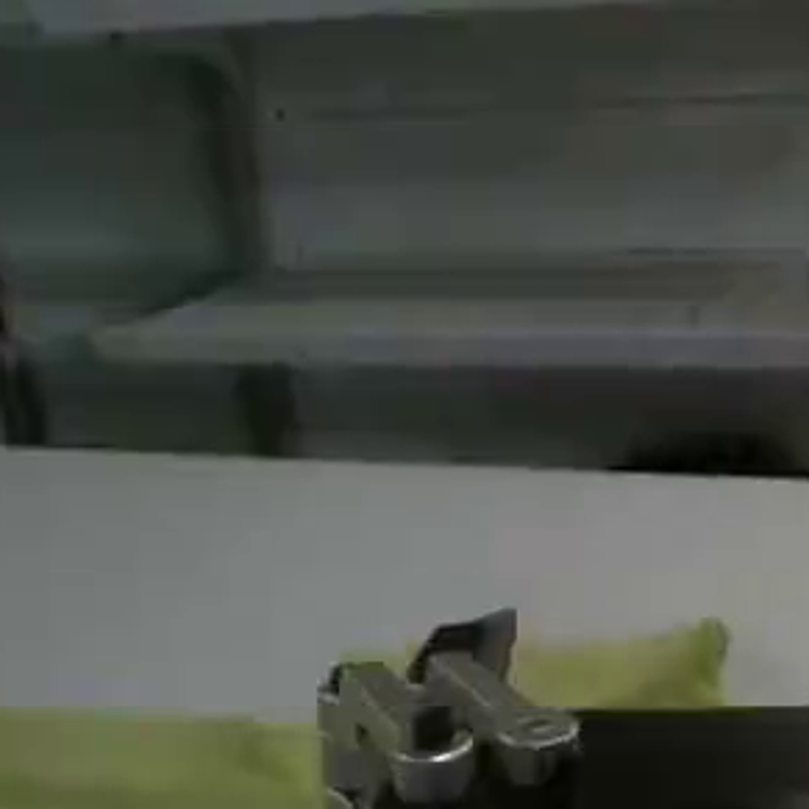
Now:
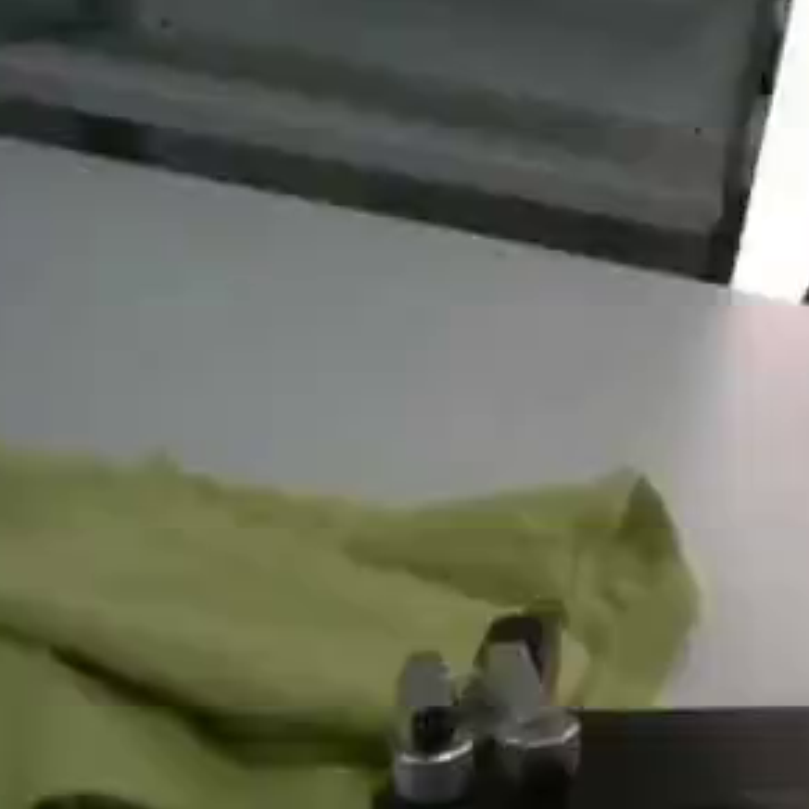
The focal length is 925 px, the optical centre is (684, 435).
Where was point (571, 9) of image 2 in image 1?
[672, 157]
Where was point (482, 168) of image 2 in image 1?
[608, 344]
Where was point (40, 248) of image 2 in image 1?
[148, 608]
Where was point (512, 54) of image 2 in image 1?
[622, 212]
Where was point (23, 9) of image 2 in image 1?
[175, 274]
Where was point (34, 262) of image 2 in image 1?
[140, 632]
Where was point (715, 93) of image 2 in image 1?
out of view
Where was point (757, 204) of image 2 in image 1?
out of view
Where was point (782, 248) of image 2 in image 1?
out of view
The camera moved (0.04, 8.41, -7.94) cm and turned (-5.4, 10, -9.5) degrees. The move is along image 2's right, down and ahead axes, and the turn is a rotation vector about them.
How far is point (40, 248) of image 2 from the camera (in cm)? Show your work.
Same point in image 1: (148, 608)
Lens distortion: too large to triangulate
Depth ≈ 43.6 cm
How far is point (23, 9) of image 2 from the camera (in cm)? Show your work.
Same point in image 1: (175, 274)
Lens distortion: too large to triangulate
Depth ≈ 116.0 cm
